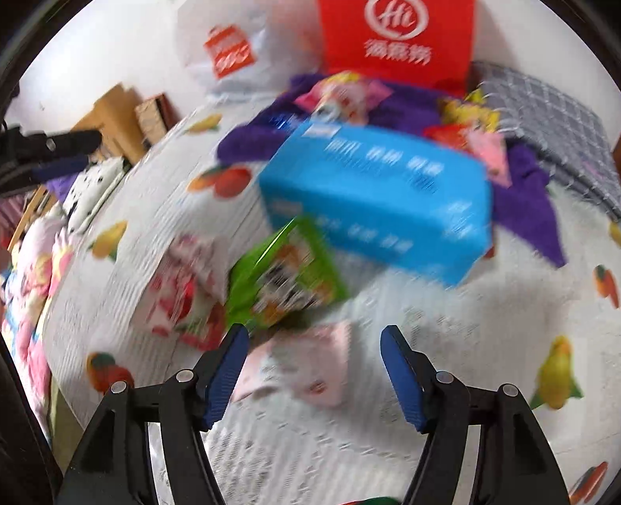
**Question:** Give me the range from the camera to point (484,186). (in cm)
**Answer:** Around 12.6 centimeters.

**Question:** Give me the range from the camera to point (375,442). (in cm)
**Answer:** Around 10.4 centimeters.

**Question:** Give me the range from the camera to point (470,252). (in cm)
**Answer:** Around 11.9 centimeters.

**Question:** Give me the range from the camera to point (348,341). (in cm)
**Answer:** Around 14.3 centimeters.

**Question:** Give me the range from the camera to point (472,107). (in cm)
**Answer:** Around 21.1 centimeters.

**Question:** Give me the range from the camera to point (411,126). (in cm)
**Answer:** Around 26.3 centimeters.

